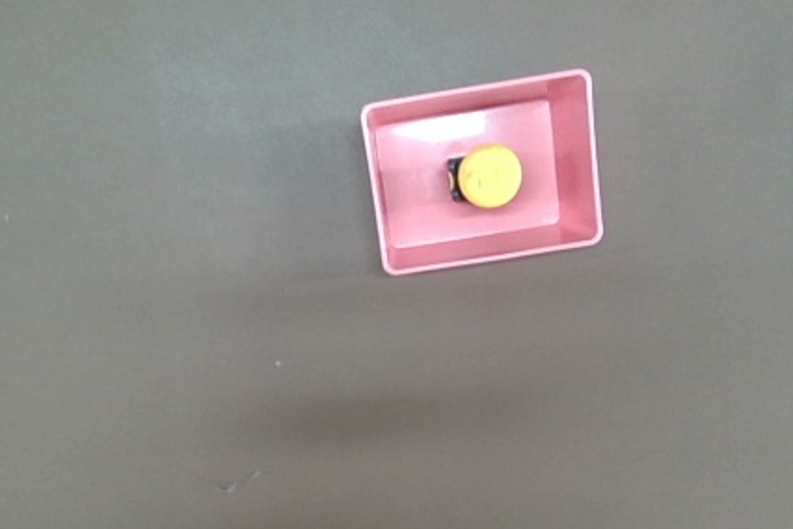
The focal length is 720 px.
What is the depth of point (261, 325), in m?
0.554
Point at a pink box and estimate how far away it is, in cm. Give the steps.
Position in the image: (542, 116)
Endpoints: (473, 85), (500, 260)
Size in pixels = sqrt((500 - 473)^2 + (260 - 85)^2) = 177 px
True size ≈ 11.3 cm
Distance from the camera = focal length * true size / size in pixels = 720 * 11.3 / 177 = 46.0 cm
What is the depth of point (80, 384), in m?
0.568
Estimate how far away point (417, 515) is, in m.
0.593
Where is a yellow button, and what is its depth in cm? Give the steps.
Position in the image: (488, 172)
Endpoints: (458, 176), (522, 176)
Size in pixels = 522 - 458 = 64 px
True size ≈ 3.9 cm
Distance from the camera = focal length * true size / size in pixels = 720 * 3.9 / 64 = 43.9 cm
